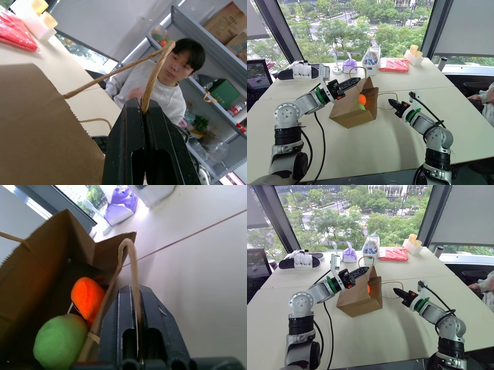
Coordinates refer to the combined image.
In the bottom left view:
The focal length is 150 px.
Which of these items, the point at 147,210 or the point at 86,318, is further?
the point at 147,210

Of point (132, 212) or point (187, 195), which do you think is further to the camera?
point (132, 212)

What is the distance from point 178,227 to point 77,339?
0.222m

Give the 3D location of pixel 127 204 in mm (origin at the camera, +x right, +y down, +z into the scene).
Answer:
(18, -234, 479)

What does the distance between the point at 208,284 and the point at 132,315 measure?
128 millimetres

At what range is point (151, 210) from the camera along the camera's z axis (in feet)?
1.250

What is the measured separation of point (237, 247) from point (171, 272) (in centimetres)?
7.8

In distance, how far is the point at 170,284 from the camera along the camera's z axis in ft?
0.652

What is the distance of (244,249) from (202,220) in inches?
3.25

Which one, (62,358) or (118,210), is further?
(118,210)

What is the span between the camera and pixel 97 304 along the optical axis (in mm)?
216

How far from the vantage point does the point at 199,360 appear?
0.049 meters

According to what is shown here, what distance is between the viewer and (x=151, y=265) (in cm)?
24.8

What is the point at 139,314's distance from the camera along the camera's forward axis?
69 mm

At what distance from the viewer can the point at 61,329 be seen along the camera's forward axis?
0.575ft

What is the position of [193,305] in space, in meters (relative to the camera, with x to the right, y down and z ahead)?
(0.076, 0.029, 0.161)

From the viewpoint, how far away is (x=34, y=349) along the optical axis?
17.3 cm
